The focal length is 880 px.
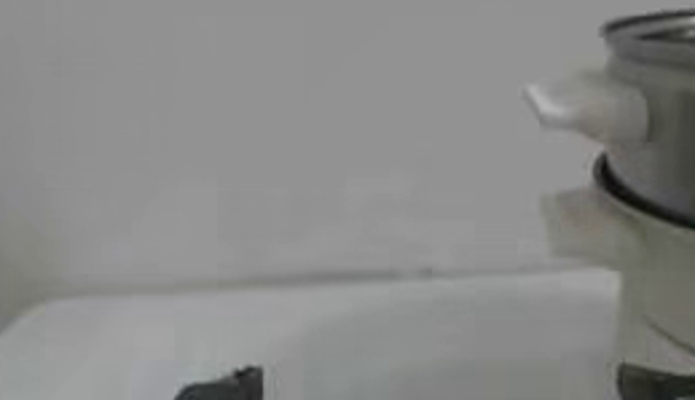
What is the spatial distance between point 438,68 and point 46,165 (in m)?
0.318

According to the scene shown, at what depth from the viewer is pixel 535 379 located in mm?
541

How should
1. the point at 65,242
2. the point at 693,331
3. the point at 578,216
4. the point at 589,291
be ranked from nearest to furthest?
1. the point at 693,331
2. the point at 578,216
3. the point at 589,291
4. the point at 65,242

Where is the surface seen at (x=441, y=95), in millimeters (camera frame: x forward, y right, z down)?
(681, 74, -81)

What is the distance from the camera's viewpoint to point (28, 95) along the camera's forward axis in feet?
2.279

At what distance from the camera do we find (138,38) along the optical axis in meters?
0.679

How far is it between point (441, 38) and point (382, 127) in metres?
0.082

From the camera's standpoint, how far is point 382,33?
2.198 feet

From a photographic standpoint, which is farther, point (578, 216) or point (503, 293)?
point (503, 293)

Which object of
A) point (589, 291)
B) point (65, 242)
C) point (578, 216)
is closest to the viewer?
point (578, 216)

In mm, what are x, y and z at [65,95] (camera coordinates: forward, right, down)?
(693, -217, -81)

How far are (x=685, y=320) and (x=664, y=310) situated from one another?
12mm

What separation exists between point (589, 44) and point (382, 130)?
0.566ft

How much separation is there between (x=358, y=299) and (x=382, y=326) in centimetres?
5.6

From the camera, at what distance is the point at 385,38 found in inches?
26.42

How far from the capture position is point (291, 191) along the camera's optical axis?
0.706m

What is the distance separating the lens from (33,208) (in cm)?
71.9

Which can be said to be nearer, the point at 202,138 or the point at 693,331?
the point at 693,331

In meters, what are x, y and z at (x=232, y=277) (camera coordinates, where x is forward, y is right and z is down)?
(0.726, -0.093, 0.063)

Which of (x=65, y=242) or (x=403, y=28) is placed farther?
(x=65, y=242)

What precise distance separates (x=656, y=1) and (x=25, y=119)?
0.496 metres

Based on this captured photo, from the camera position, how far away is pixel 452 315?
644 millimetres

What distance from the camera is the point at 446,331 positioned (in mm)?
619
